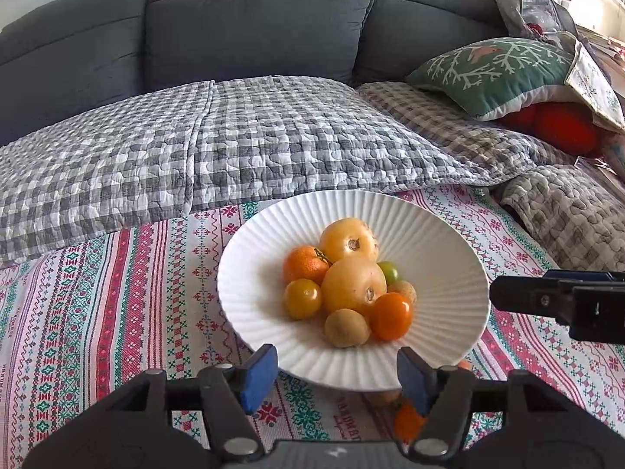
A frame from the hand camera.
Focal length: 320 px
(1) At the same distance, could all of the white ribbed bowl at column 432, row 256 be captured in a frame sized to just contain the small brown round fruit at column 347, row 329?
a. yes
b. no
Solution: b
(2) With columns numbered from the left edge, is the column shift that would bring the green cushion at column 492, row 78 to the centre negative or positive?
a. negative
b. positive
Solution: a
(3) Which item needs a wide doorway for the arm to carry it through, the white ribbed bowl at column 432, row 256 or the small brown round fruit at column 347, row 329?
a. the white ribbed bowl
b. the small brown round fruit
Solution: a
